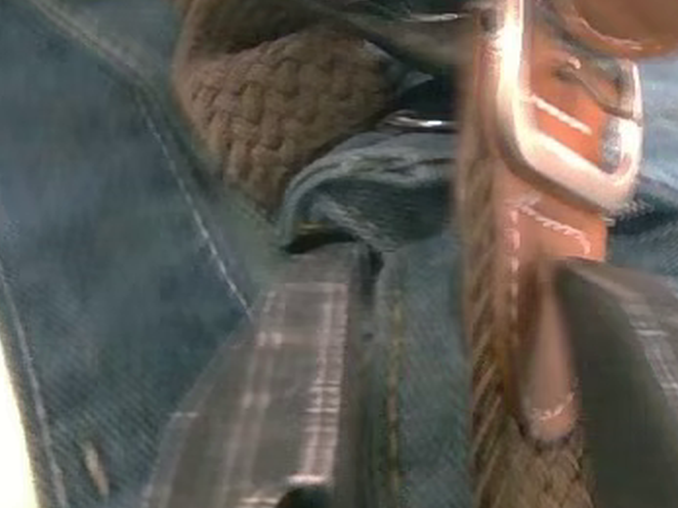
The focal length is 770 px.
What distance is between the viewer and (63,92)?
0.169m

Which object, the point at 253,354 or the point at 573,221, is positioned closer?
the point at 253,354

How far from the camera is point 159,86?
0.166 m

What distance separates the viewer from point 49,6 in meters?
0.183

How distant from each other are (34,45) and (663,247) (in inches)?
5.83

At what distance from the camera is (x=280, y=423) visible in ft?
0.213

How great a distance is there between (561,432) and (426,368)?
0.031 meters

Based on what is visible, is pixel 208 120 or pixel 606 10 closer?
pixel 606 10

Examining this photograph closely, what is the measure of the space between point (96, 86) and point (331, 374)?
122 millimetres

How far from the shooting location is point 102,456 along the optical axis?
12.4 centimetres

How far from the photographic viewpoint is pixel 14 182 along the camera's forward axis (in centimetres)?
15.7

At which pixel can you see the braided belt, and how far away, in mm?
[512,424], 98 mm

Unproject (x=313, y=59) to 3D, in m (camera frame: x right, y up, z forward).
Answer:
(-0.004, 0.034, 0.135)

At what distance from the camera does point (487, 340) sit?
0.329 ft

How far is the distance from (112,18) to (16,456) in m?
0.101

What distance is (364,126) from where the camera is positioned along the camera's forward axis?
135 mm

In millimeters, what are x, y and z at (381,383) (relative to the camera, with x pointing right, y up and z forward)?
(7, -21, 125)

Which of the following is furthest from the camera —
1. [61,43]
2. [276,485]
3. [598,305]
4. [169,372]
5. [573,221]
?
[61,43]
